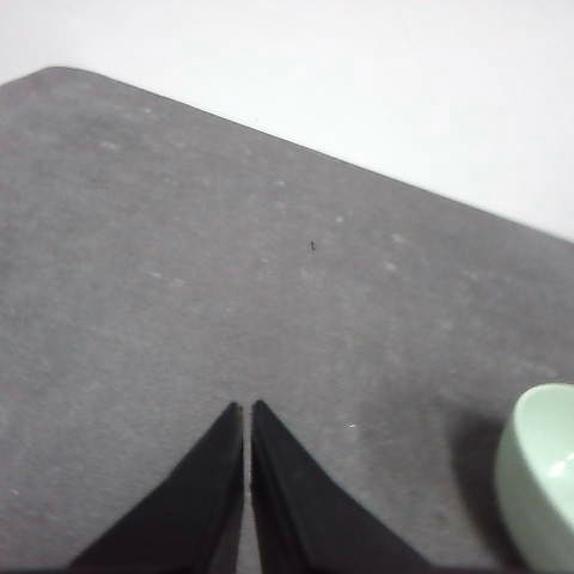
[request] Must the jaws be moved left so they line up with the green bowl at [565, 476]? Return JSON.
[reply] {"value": false}
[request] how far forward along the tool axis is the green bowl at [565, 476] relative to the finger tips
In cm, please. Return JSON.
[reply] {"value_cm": 14.7}
